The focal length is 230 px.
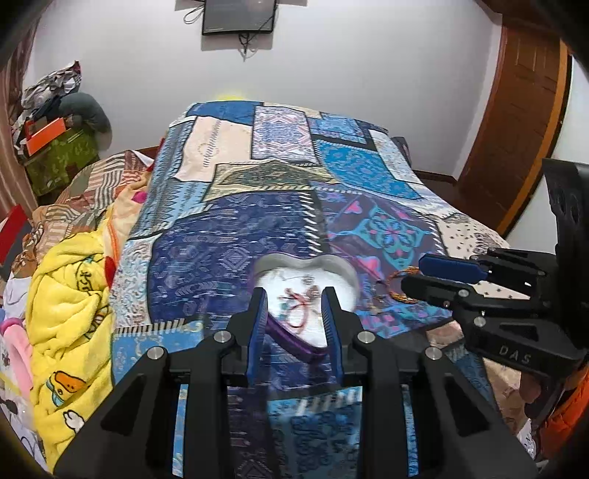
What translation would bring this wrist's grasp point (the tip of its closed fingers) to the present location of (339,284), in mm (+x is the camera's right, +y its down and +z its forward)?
(42, 10, 79)

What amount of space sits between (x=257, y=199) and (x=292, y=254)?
94 millimetres

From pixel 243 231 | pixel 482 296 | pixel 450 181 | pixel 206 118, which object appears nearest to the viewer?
pixel 482 296

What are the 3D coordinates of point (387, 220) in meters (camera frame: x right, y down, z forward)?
(0.135, -0.025, 0.310)

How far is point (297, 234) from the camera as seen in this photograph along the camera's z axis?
27.4 centimetres

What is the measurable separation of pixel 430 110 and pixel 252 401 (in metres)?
2.01

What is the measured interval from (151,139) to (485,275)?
1.70 meters

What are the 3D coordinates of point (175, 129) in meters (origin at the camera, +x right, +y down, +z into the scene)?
(-0.328, -0.295, 0.503)

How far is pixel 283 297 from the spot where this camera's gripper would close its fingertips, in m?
0.06

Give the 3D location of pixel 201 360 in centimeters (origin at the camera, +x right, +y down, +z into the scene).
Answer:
(-3.2, 4.2, 6.4)

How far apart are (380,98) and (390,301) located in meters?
1.56

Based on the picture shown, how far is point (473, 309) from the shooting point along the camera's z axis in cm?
9.0

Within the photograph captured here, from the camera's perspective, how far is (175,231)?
25.6 cm

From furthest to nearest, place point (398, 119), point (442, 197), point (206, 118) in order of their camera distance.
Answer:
point (442, 197), point (398, 119), point (206, 118)

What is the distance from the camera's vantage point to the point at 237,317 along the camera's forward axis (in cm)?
9.3

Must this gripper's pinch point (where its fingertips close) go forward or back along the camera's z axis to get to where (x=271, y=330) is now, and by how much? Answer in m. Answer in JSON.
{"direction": "forward", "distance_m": 0.050}

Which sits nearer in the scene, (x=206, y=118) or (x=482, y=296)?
(x=482, y=296)

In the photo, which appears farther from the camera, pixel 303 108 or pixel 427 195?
pixel 303 108

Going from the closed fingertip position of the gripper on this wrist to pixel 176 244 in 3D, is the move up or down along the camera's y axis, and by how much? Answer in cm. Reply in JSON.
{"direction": "up", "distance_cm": 2.7}

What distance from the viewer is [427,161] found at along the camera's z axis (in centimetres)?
173.0

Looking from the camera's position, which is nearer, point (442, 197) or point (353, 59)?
point (353, 59)

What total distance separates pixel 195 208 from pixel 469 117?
2332mm

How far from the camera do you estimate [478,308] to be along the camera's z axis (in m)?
0.09

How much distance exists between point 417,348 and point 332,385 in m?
0.10

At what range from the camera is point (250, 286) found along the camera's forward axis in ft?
0.70

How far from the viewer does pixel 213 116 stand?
55.9 centimetres

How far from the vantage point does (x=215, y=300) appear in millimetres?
198
